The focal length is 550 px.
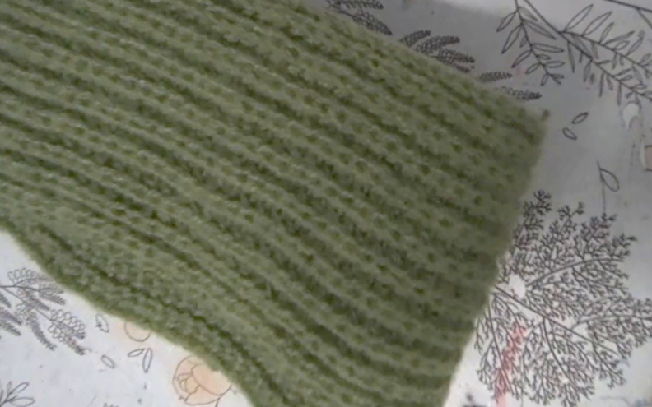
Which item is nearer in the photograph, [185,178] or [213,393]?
[185,178]

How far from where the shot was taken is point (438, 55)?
16.5 centimetres

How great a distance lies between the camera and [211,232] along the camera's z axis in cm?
17.4

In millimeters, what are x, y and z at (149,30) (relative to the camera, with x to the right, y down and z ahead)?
(-50, -48, 168)

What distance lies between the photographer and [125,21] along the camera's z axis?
0.169 metres

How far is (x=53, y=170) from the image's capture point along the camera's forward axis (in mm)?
182

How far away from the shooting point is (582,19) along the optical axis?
0.501 feet

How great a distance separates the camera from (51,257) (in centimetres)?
19.3

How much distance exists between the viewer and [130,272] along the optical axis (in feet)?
0.601

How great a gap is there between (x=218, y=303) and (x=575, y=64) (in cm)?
12.7

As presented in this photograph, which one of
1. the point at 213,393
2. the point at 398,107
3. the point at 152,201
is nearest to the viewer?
the point at 398,107

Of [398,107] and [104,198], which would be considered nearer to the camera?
[398,107]

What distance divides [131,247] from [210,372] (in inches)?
1.87

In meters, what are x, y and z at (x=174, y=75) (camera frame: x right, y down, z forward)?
(-0.043, -0.036, 0.169)

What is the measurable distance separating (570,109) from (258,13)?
0.321 ft

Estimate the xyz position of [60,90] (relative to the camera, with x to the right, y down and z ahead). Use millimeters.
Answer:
(-76, -33, 177)

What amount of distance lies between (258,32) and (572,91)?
9.6 cm

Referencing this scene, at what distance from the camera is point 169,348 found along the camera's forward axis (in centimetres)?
20.1

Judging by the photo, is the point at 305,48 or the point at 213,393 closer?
the point at 305,48

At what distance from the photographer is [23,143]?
7.17 inches

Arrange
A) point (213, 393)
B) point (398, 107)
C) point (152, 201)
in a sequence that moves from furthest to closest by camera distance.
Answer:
1. point (213, 393)
2. point (152, 201)
3. point (398, 107)

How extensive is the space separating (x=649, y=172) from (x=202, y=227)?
0.136 metres

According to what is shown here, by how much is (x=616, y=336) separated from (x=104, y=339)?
166 millimetres
